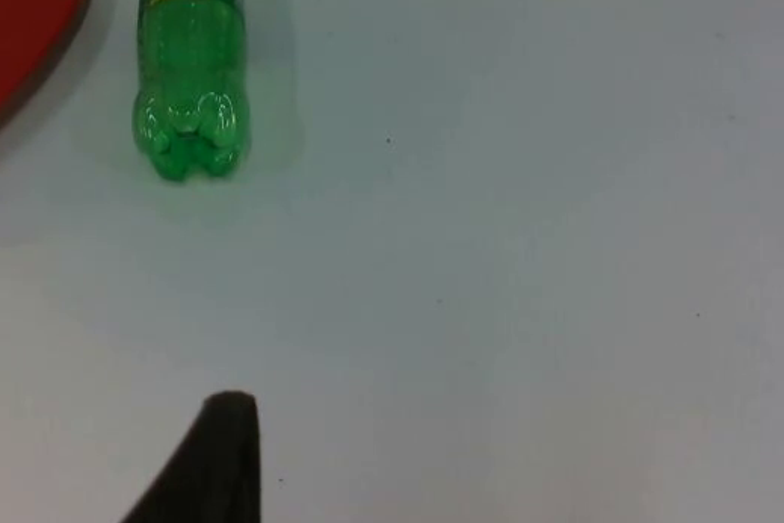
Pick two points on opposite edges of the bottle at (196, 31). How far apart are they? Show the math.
True size ≈ 6.0 cm
Edges: (138, 31), (243, 31)
Size in pixels = 243 - 138 = 105 px
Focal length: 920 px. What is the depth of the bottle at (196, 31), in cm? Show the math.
Depth = focal length * true size / size in pixels = 920 * 6.0 / 105 = 52.6 cm
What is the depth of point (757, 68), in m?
0.570
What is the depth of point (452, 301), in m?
0.460
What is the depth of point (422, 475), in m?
0.401
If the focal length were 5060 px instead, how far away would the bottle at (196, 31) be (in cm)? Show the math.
Depth = focal length * true size / size in pixels = 5060 * 6.0 / 105 = 289.1 cm
